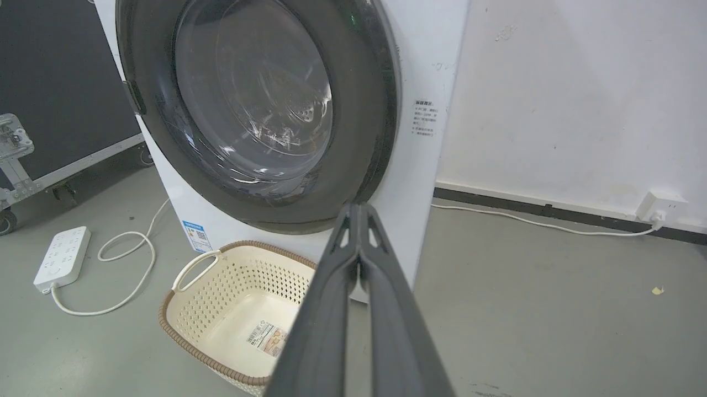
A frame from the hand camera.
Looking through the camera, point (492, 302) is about sixty-six centimetres away.
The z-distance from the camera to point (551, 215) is ninety centimetres.
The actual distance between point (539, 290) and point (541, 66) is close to sixty centimetres.
